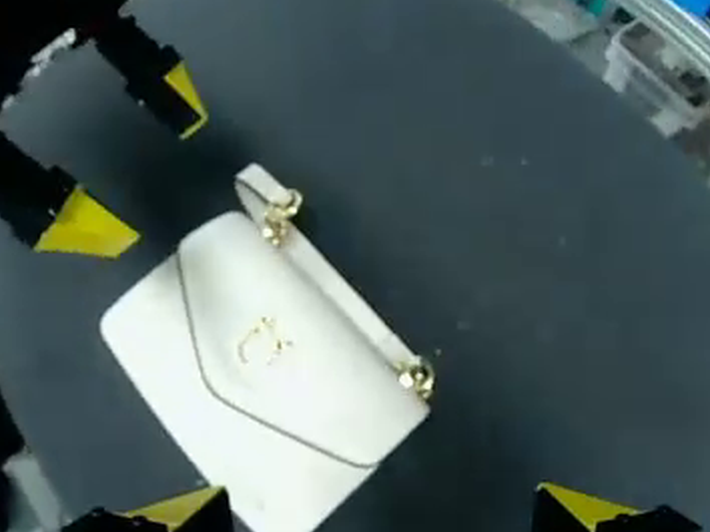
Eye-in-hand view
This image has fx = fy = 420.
Any idea how far the spot at column 420, row 524 is from the bag at column 263, row 366? Measure in meters. Digits only. Answer: 0.154
From where this photo was taken, how far away is the spot at column 229, row 426? Measure in meters. Digits only. Answer: 0.232
Please tell me the depth of the bag at column 263, row 366 as seen from the camera. Measure in meters. Digits only. Answer: 0.242
Estimate how far from the lens the spot at column 420, row 524 is. Measure in meters. Digits only. Answer: 0.251
The spot at column 496, row 464 — depth? Measure in meters. Digits only. Answer: 0.260
which is deeper the spot at column 578, row 418 or the spot at column 77, row 326 Answer: spot at column 77, row 326
Estimate the camera's range to the spot at column 335, row 165. Measure in meters. Digits only. Answer: 0.348
